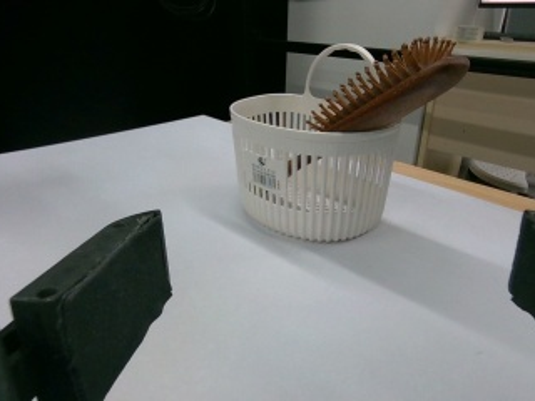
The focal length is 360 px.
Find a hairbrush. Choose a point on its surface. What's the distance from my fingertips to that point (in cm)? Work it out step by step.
Where the fingertips would meet: pixel (333, 221), depth: about 11.2 cm
Hairbrush: pixel (405, 81), depth: about 23.4 cm
Ahead = object depth - fingertip depth = 23.4 - 11.2 = 12.2 cm
Right of the fingertips: about 5.6 cm
Down from the fingertips: about -8.3 cm
Distance = sqrt(ahead^2 + right^2 + down^2) = sqrt(12.2^2 + 5.6^2 + (-8.3)^2) = 15.8 cm
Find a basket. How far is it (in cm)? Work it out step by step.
Pixel: (315, 174)
Opposite edges: (237, 155), (396, 135)
Size in the image = sqrt((396 - 237)^2 + (155 - 135)^2) = 160 px
Real size: about 13.7 cm
Distance = focal length * real size / size in the image = 360 * 13.7 / 160 = 30.8 cm
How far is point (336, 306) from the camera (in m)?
0.249
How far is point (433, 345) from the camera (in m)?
0.220
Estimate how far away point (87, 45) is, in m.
1.253
